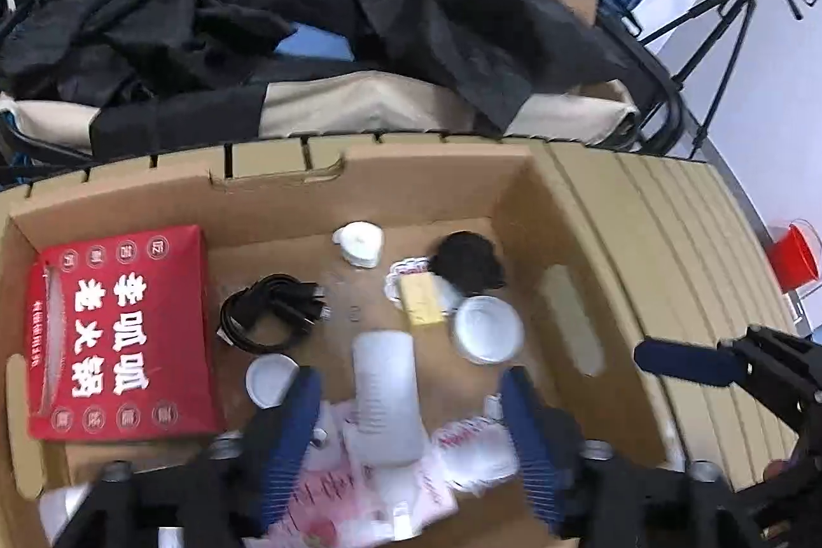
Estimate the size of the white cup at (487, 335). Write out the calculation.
Physical span ≈ 4.2 cm
Opposite edges: (487, 295), (487, 365)
Span in the image = 365 − 295 = 70 px
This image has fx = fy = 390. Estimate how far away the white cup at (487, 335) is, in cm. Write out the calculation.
Distance = focal length × physical span / span in the image = 390 × 4.2 / 70 = 23.4 cm
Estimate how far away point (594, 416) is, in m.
0.202
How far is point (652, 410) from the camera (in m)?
0.164
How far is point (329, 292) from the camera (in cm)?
22.0
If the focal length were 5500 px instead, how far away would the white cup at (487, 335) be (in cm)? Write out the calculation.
Distance = focal length × physical span / span in the image = 5500 × 4.2 / 70 = 330.0 cm
